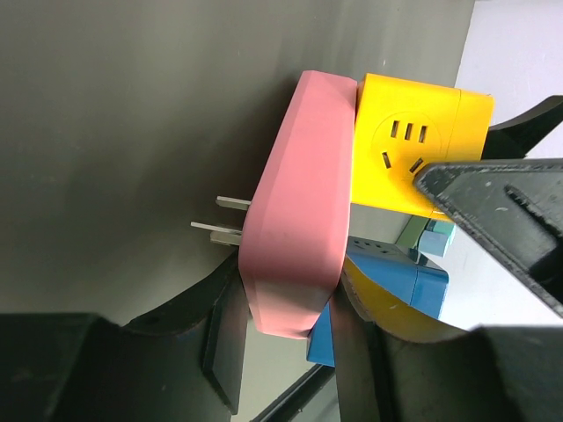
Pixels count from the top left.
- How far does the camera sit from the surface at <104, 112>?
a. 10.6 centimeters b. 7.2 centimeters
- a.
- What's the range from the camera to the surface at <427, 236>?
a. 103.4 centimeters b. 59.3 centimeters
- b.
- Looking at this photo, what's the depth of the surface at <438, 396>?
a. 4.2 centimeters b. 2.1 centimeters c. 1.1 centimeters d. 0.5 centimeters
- a.
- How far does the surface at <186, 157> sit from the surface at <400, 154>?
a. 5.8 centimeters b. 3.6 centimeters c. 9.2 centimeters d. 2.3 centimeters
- c.
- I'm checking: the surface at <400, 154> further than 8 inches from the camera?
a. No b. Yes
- a.
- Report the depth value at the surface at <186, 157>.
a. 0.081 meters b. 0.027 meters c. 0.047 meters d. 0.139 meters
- d.
